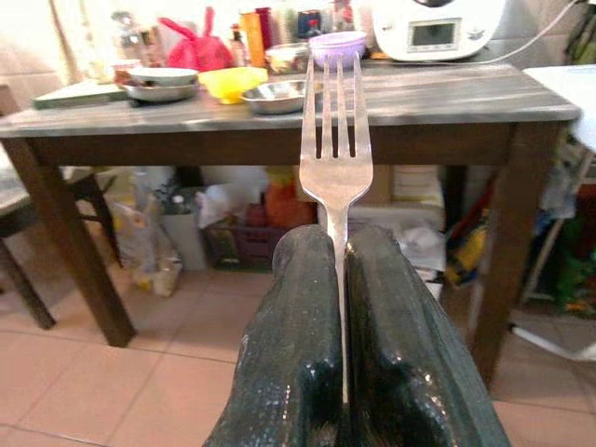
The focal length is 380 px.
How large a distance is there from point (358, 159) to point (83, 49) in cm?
157.1

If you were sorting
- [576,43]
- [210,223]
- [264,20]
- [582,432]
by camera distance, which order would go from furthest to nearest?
[210,223], [264,20], [576,43], [582,432]

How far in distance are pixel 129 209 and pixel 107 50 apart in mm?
603

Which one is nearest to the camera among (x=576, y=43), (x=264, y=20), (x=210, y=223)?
(x=576, y=43)

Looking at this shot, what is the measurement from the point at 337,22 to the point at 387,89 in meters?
0.516

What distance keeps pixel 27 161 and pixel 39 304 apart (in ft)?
1.984

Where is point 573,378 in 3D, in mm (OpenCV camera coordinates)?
(689, 401, 947)

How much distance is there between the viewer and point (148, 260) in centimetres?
131.3

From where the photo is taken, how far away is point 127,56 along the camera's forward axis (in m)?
1.173

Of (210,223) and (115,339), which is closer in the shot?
(115,339)

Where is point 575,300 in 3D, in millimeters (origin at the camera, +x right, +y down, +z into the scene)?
(759, 223, 1030)

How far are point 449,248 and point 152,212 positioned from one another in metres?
0.980

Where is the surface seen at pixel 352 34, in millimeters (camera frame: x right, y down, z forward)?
(141, -473, 975)

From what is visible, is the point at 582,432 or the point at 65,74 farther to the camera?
the point at 65,74

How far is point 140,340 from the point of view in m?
1.206

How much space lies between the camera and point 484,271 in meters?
0.739

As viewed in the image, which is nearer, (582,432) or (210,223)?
(582,432)

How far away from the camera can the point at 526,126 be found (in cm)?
57.0

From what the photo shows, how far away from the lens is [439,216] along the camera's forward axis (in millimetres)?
1143

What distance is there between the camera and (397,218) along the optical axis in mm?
1146

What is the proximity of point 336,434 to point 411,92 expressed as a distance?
717 mm

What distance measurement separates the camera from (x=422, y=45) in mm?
891

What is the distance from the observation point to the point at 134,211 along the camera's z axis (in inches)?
46.63
